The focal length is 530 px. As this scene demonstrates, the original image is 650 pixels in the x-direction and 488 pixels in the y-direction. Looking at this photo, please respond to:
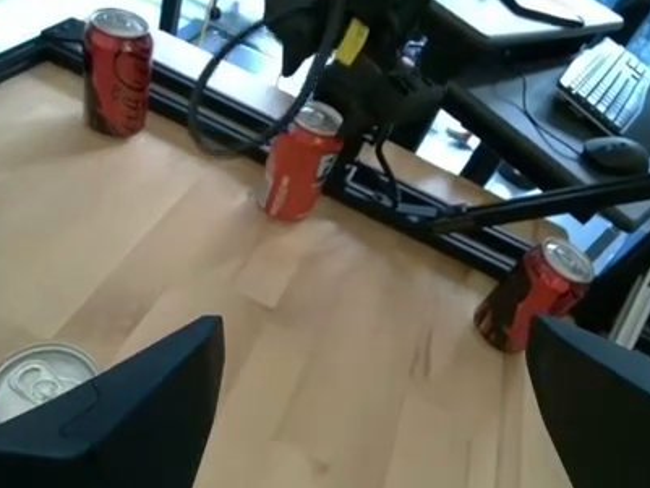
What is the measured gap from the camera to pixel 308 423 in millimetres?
429

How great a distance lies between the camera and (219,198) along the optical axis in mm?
569

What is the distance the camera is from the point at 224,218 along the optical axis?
0.552 m

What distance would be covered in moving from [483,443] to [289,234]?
28.1 cm

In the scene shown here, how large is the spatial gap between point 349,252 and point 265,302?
0.129 metres

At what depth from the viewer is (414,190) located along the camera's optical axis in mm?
672

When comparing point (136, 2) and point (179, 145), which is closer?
point (179, 145)

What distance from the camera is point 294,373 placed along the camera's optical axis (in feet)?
1.491

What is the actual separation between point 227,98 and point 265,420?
0.425 metres

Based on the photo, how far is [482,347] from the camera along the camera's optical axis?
0.552 m

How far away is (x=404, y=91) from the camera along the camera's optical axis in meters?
0.410

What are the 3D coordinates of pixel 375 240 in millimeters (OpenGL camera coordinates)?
(58, 4, -610)

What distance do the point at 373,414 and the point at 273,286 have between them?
15.3 cm

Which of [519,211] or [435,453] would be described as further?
[519,211]

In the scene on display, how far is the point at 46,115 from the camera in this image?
566 mm

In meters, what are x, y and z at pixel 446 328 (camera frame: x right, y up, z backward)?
(0.128, -0.089, -0.555)

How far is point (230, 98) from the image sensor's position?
0.677m

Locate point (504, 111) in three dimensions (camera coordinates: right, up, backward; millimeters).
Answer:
(279, 207, -816)

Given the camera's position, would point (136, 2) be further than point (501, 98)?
Yes

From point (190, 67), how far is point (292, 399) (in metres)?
0.489

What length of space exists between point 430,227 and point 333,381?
0.241 meters

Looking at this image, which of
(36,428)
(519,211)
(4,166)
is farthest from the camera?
(519,211)

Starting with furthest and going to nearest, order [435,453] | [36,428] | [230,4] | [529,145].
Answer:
[230,4] > [529,145] > [435,453] > [36,428]
